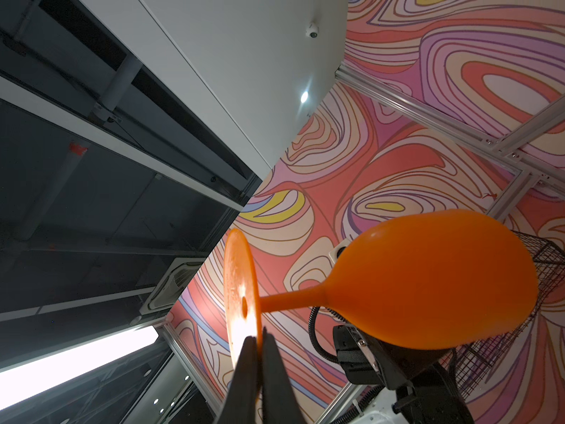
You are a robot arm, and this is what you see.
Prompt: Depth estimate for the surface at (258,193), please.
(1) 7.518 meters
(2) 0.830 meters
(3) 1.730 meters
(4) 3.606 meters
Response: (2)

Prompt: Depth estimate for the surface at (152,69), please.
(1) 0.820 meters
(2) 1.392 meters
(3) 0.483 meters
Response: (2)

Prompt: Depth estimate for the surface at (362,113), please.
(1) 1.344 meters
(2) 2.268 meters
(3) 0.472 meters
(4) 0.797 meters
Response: (4)

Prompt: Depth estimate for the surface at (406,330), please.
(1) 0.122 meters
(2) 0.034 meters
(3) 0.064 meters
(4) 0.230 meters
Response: (1)

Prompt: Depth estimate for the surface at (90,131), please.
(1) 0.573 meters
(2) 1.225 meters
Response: (2)

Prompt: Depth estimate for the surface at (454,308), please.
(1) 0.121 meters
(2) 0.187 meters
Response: (1)

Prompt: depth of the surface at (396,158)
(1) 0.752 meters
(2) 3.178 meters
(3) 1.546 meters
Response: (1)

